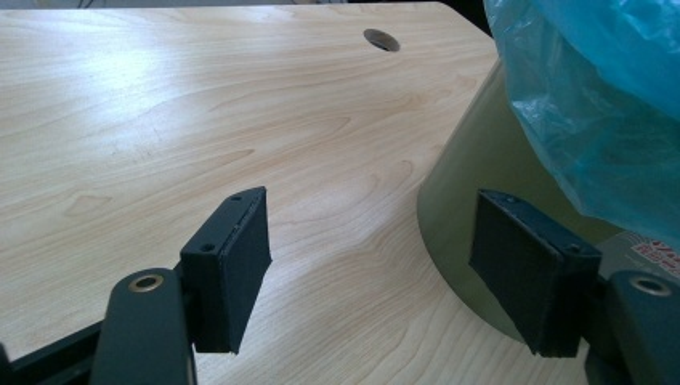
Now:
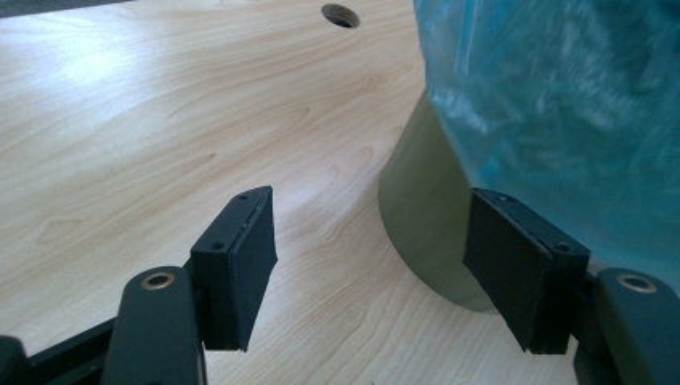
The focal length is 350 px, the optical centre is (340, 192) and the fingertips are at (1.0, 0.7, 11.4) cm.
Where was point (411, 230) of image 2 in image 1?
[452, 249]
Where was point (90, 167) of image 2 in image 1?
[128, 148]
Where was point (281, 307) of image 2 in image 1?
[313, 313]
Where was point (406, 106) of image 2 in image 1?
[447, 127]
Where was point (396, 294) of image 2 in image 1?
[439, 314]
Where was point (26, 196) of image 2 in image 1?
[60, 168]
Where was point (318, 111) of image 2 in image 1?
[359, 121]
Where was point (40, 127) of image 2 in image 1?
[85, 106]
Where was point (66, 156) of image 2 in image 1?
[105, 135]
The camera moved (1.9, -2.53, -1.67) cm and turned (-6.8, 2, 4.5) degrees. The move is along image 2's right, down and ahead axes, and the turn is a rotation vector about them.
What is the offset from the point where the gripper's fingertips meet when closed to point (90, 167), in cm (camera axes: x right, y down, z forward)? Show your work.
In image 1: (128, 148)
Lens distortion: small
Corrected for the turn = (128, 148) rotated by (6.8, -2, -4.5) degrees = (102, 122)
Shift in y = 122 - 167 = -45 px
Pixels from centre = 122 - 192 = -70 px
Depth = (focal length * move down - pixels from centre * move ahead) / shift = (350 * (-2.53) - (-70) * (-1.67)) / (-45) = (-885.5 - 116.9) / (-45) = -1002.4 / (-45) = 22.3 cm
Right of the camera = (x - centre x) * depth / focal length = (90 - 340) * 22.3 / 350 = -15.9 cm
Down from the camera = (y - centre y) * depth / focal length = (167 - 192) * 22.3 / 350 = -1.6 cm
Offset = (right, down, depth) - fingertips = (-15.9, -1.6, 22.3) - (1.0, 0.7, 11.4) = (-16.9, -2.3, 10.9) cm
Between the fingers? no
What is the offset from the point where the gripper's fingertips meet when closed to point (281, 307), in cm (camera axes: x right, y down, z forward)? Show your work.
In image 1: (313, 313)
Lens distortion: small
Corrected for the turn = (313, 313) rotated by (6.8, -2, -4.5) degrees = (309, 271)
Shift in y = 271 - 307 = -36 px
Pixels from centre = 271 - 192 = 79 px
Depth = (focal length * move down - pixels from centre * move ahead) / shift = (350 * (-2.53) - 79 * (-1.67)) / (-36) = (-885.5 - (-131.93)) / (-36) = -753.57 / (-36) = 20.9 cm
Right of the camera = (x - centre x) * depth / focal length = (281 - 340) * 20.9 / 350 = -3.5 cm
Down from the camera = (y - centre y) * depth / focal length = (307 - 192) * 20.9 / 350 = 6.9 cm
Offset = (right, down, depth) - fingertips = (-3.5, 6.9, 20.9) - (1.0, 0.7, 11.4) = (-4.5, 6.2, 9.5) cm
Between the fingers? no
